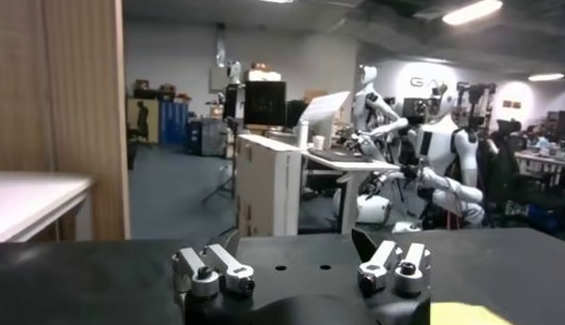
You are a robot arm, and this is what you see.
Input: From this vantage point, how far off is the spot at (194, 223) in feet?
Output: approximately 9.1 feet
Input: From this vantage point, how far off is the spot at (388, 17) in feet?
Output: approximately 21.0 feet
Input: From this vantage point, how far off is the spot at (160, 93) in feet?
Output: approximately 23.0 feet
Input: From this vantage point, how far off is the spot at (560, 17) in feet?
Output: approximately 16.8 feet
